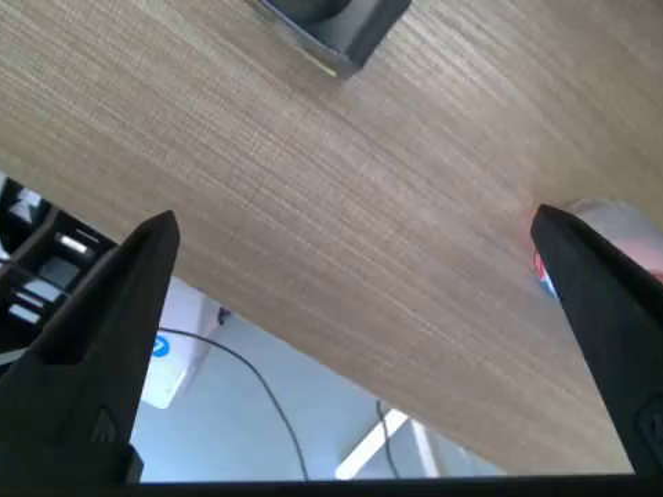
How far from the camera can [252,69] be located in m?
0.233

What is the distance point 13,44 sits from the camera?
8.87 inches

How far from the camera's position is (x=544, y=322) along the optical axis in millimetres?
280

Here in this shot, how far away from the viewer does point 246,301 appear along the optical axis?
0.270m

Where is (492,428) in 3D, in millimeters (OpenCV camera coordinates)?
(108, 121, 305)

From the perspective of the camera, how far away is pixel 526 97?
0.793 ft

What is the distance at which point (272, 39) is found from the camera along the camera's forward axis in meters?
0.229

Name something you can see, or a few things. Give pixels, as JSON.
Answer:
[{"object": "bottle", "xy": [651, 246]}]

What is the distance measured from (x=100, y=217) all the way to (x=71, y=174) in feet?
0.091

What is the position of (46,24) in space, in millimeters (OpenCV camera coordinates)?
(-145, -114, 223)

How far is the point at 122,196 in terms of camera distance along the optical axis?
25.0 centimetres

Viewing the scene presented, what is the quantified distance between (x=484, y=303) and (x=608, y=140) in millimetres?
113

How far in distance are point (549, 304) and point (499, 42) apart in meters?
0.154

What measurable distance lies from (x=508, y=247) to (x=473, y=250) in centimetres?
2.1

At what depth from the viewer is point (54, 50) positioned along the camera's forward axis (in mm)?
227
